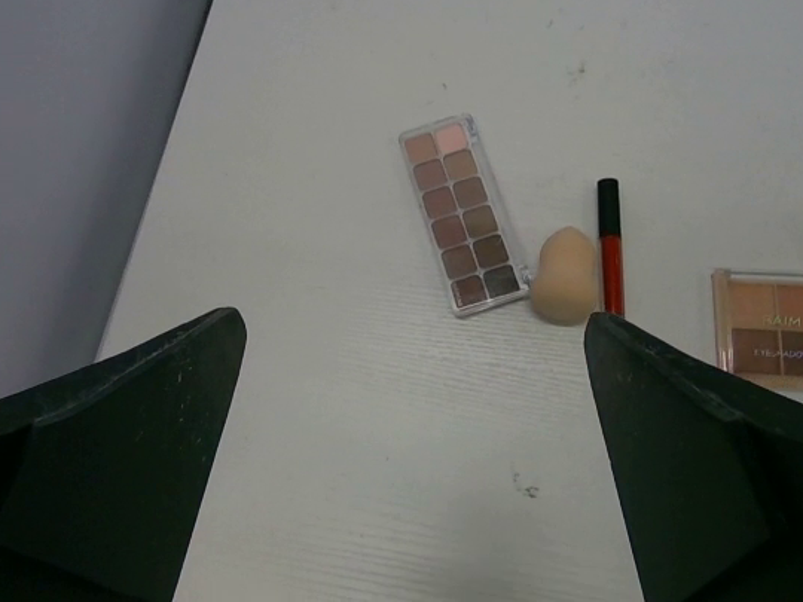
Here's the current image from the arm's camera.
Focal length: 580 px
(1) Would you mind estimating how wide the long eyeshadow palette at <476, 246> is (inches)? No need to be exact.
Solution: 2 in
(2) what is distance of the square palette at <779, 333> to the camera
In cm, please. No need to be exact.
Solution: 33 cm
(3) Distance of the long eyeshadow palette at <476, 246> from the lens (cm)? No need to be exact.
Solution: 36 cm
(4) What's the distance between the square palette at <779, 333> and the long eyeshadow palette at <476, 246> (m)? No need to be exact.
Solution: 0.18 m
